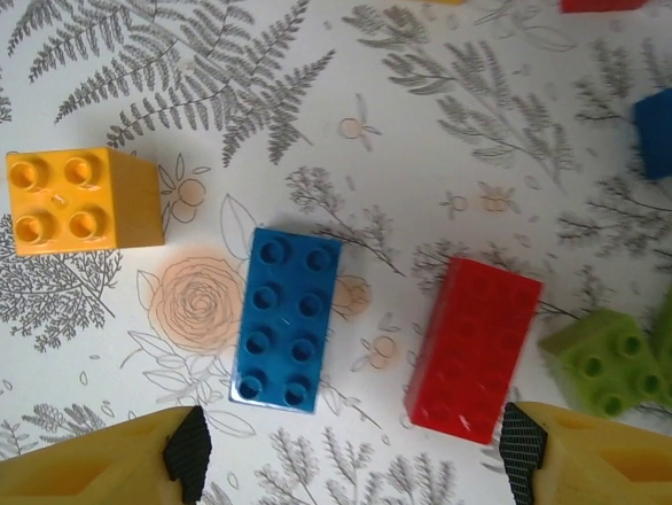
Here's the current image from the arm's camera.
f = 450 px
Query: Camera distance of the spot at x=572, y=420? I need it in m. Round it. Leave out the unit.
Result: 0.08
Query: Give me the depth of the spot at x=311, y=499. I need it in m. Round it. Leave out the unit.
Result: 0.18
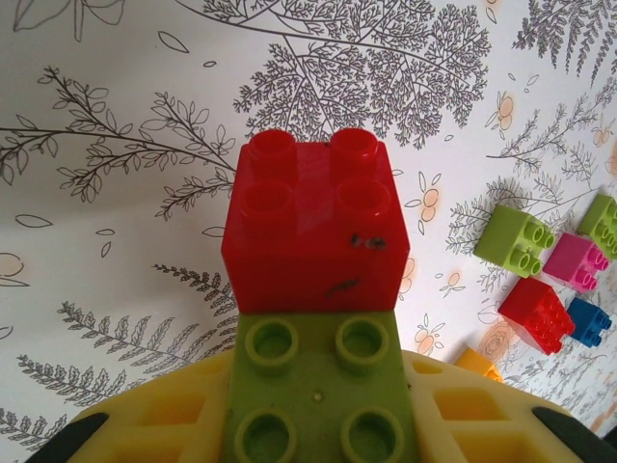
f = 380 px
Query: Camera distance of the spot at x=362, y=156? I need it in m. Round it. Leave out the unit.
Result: 0.07
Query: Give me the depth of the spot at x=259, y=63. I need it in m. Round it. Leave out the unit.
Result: 0.12
